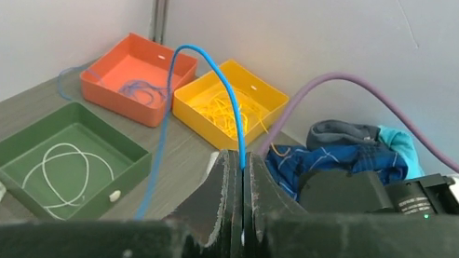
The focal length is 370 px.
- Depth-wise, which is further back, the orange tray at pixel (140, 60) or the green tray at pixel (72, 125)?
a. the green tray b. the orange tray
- b
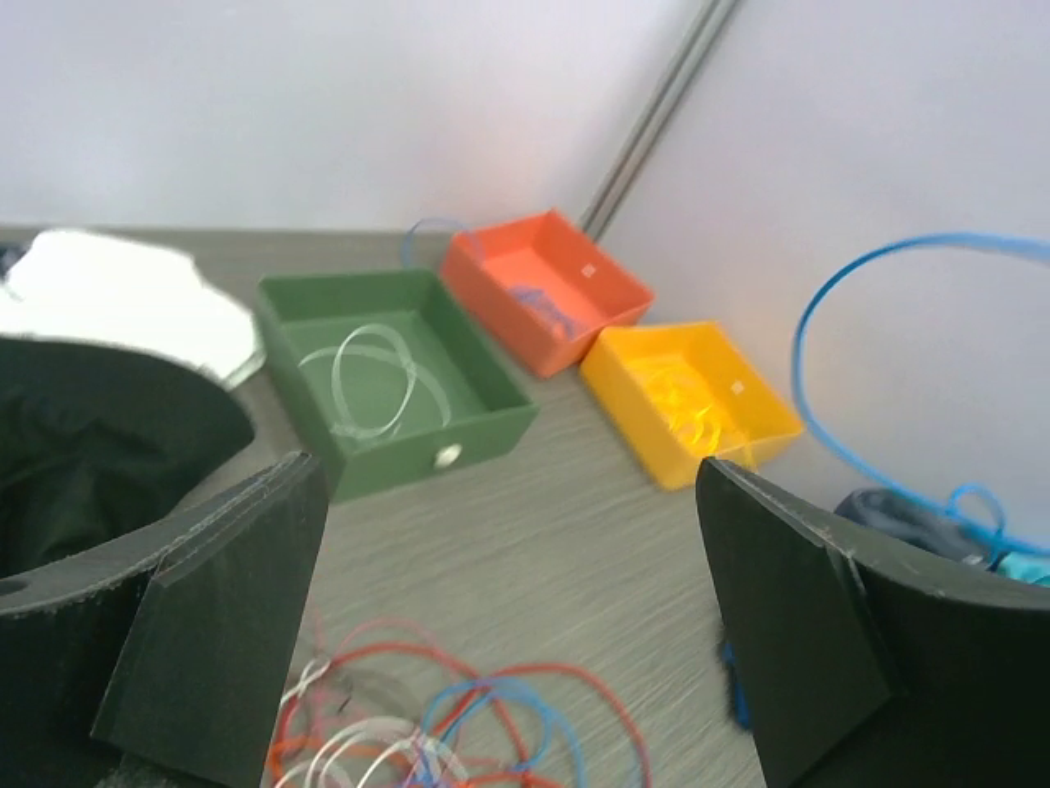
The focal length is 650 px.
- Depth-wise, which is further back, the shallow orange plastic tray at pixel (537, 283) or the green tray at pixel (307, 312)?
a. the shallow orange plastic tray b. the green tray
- a
